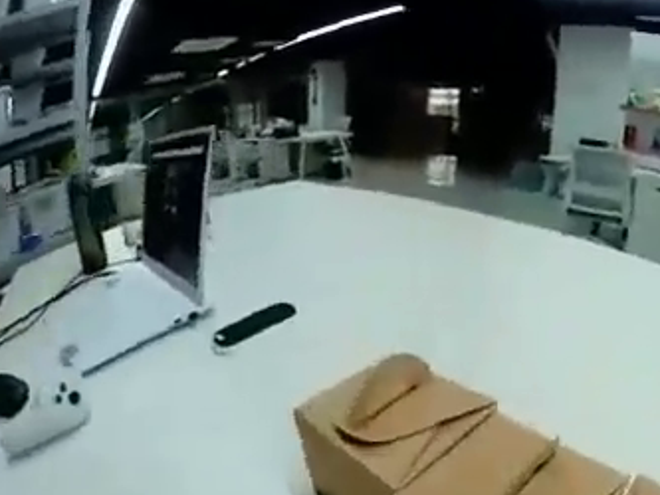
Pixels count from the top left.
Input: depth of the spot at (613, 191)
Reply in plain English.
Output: From the viewpoint of this photo, the spot at (613, 191) is 248.4 centimeters away.
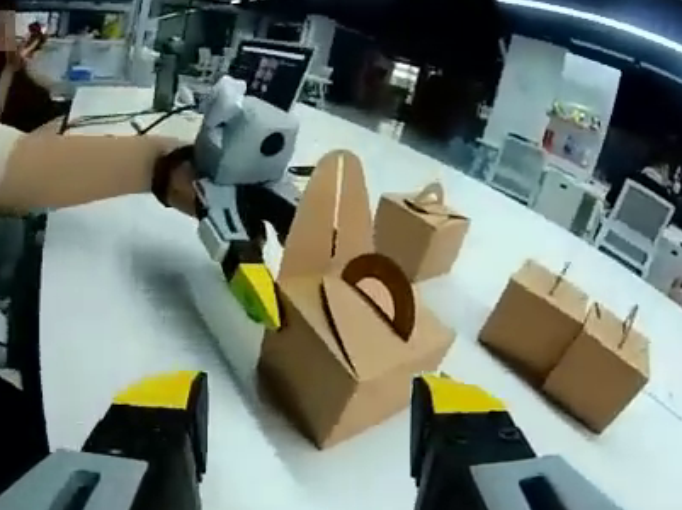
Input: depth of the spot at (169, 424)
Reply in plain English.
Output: From the viewpoint of this photo, the spot at (169, 424) is 7.4 centimeters away.
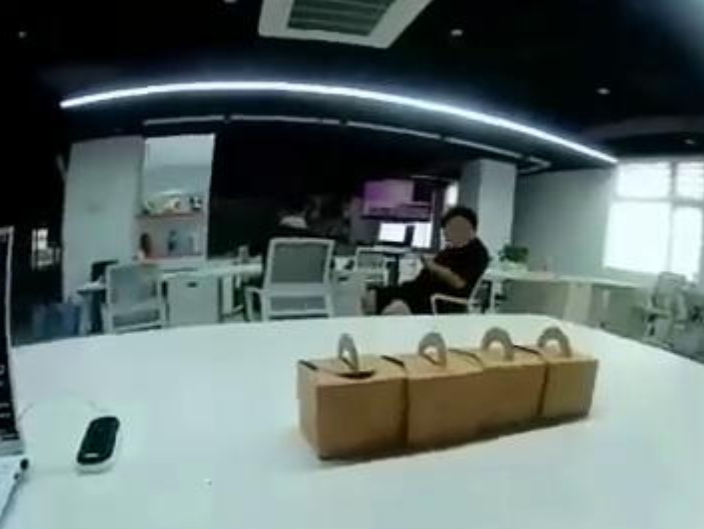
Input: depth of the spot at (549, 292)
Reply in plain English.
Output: From the viewpoint of this photo, the spot at (549, 292) is 414.2 centimeters away.
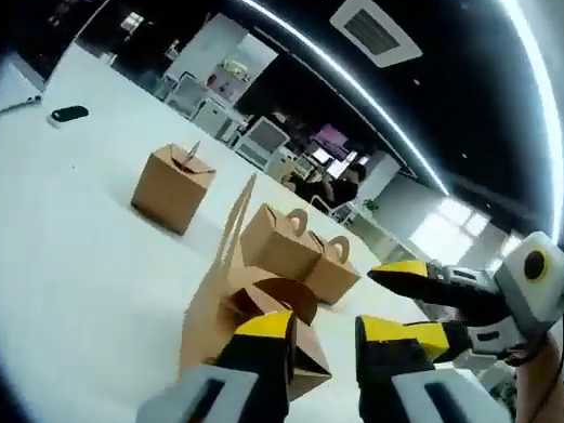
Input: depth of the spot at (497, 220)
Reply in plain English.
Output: From the viewpoint of this photo, the spot at (497, 220) is 309.2 centimeters away.
